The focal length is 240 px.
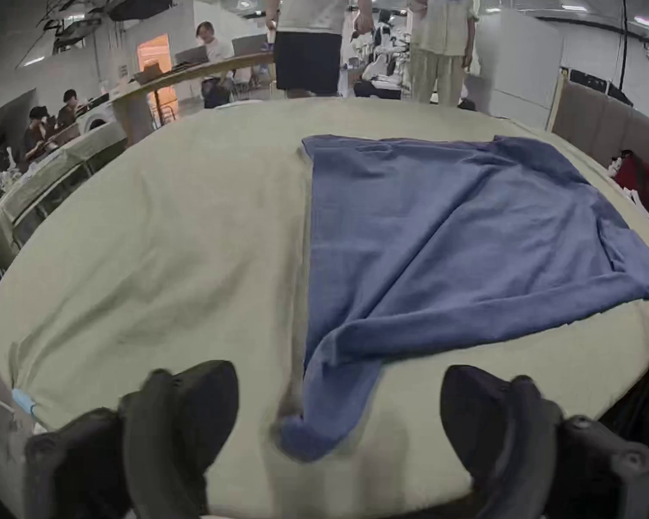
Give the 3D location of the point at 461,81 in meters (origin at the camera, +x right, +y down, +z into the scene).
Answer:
(0.842, -1.123, 1.109)

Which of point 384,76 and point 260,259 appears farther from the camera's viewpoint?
point 384,76

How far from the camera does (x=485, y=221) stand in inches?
9.28

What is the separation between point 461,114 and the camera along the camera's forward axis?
2.458 ft

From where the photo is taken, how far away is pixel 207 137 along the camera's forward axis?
1.747 ft

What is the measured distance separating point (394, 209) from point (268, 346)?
0.607 ft

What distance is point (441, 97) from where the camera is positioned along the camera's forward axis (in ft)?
4.068

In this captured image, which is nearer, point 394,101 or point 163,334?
point 163,334

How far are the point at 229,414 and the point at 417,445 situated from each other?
0.099 m

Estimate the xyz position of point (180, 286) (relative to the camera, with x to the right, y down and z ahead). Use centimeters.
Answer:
(-12.3, 2.3, 18.7)

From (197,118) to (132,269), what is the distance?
0.872 meters

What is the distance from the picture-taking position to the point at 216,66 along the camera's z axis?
51.05 inches

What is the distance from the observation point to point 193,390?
0.066m

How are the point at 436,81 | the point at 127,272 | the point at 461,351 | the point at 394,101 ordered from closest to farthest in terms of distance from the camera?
the point at 461,351 < the point at 127,272 < the point at 394,101 < the point at 436,81

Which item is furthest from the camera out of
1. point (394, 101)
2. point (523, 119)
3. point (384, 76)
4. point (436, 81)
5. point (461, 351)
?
point (384, 76)

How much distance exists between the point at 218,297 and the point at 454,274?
19.1 cm

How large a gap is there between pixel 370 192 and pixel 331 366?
0.682 ft

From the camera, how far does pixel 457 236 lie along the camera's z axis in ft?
0.699

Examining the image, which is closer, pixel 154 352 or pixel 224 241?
pixel 154 352

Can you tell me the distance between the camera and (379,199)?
265 millimetres

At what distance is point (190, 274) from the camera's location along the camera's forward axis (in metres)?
0.197

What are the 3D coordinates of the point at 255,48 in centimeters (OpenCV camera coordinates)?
(-57.7, -167.6, 143.2)

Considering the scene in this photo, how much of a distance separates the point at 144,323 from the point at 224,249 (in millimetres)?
100
